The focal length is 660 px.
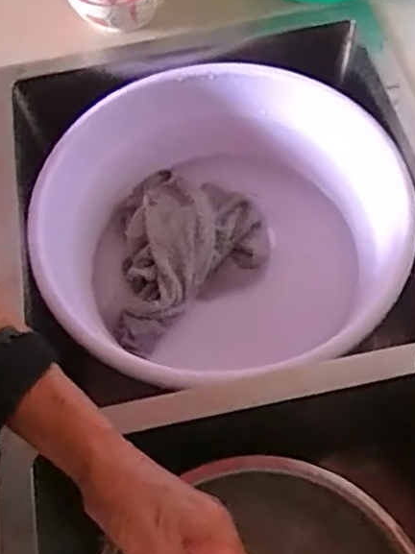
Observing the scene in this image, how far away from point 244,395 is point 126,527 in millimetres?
182

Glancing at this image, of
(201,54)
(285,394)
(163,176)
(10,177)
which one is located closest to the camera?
(285,394)

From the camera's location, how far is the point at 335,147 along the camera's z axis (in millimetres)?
707

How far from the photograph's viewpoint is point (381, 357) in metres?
0.520

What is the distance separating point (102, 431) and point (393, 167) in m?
0.417

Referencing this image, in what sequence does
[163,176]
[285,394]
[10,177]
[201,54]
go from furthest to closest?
1. [163,176]
2. [201,54]
3. [10,177]
4. [285,394]

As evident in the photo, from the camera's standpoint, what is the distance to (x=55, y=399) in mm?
380

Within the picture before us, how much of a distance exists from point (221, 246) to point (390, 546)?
352mm

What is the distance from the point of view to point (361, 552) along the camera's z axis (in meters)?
0.527

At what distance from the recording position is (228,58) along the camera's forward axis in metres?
0.712

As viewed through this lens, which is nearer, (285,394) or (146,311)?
(285,394)

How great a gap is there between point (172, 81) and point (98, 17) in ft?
0.332

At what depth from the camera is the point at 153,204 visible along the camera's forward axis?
2.404ft

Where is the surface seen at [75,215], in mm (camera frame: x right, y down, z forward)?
(-155, -73, 773)

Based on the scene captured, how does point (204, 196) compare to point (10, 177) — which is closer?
point (10, 177)

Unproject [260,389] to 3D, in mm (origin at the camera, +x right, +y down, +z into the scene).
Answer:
(42, 88, 521)

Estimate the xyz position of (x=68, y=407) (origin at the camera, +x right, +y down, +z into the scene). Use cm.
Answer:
(-7.9, 7.4, 37.7)

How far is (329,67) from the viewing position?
27.93 inches

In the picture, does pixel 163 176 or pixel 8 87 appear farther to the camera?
pixel 163 176

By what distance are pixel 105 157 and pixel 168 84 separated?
112mm

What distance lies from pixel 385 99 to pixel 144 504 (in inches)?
18.80

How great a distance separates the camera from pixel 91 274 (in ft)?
2.538

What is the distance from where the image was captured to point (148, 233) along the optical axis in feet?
2.345
